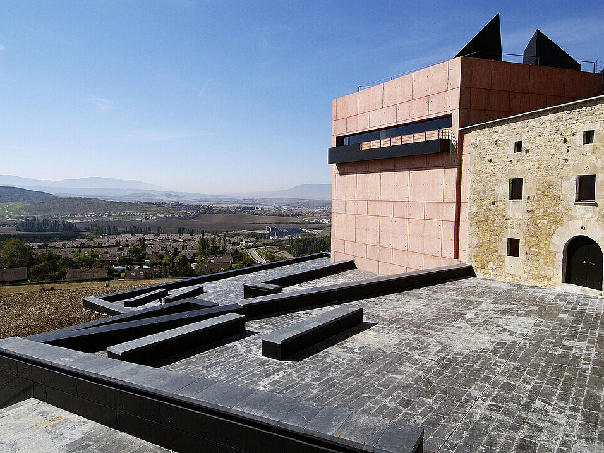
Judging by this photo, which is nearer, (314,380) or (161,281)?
(314,380)

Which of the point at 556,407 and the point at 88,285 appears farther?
the point at 88,285

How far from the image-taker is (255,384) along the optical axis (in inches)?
259

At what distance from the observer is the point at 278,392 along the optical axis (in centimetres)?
629

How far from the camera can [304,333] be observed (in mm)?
8175

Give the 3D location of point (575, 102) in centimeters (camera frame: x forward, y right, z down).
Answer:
(1274, 995, -449)

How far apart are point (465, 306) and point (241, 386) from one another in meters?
9.21

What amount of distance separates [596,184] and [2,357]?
17244 mm

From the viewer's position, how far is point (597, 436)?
4833 millimetres

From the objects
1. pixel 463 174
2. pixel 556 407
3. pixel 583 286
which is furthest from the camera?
pixel 463 174

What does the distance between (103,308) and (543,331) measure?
784 inches

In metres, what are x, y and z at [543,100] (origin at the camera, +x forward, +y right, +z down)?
(18.12, 12.41, -6.49)

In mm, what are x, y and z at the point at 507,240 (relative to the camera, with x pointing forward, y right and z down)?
(15498, 8993, 612)

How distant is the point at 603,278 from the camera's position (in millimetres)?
12347

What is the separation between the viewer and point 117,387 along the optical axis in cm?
527

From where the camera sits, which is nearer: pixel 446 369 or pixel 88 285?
pixel 446 369

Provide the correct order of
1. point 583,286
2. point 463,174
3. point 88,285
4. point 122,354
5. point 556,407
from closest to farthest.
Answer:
point 556,407
point 122,354
point 583,286
point 463,174
point 88,285

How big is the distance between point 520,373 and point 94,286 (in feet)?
129

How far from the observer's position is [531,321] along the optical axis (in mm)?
10056

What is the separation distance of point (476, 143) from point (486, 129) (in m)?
0.73

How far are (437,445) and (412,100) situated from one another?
1822 centimetres

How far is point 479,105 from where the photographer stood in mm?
17494

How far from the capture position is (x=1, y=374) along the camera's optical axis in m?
6.95
